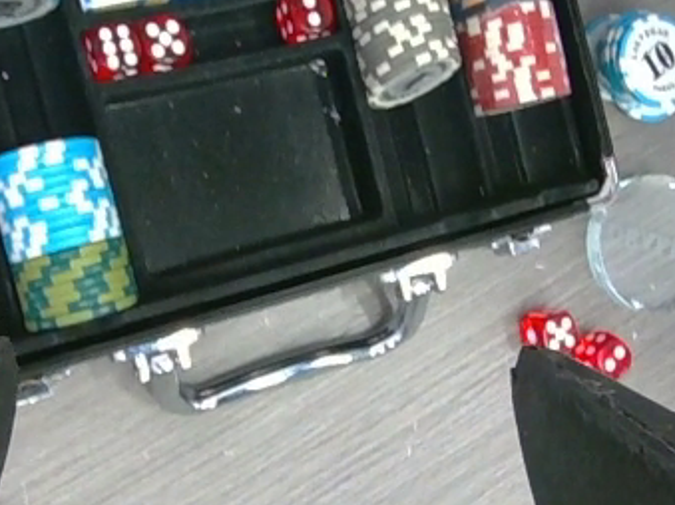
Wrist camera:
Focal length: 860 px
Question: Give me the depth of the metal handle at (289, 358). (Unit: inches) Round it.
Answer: Close to 14 inches.

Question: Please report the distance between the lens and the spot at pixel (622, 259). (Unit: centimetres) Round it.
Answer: I'd estimate 40 centimetres.

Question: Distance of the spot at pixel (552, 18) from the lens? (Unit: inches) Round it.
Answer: Roughly 13 inches from the viewpoint.

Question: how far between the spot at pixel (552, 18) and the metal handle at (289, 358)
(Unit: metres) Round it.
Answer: My estimate is 0.17 metres.

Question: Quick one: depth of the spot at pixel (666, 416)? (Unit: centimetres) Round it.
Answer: About 11 centimetres.

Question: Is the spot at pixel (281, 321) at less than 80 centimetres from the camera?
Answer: Yes.

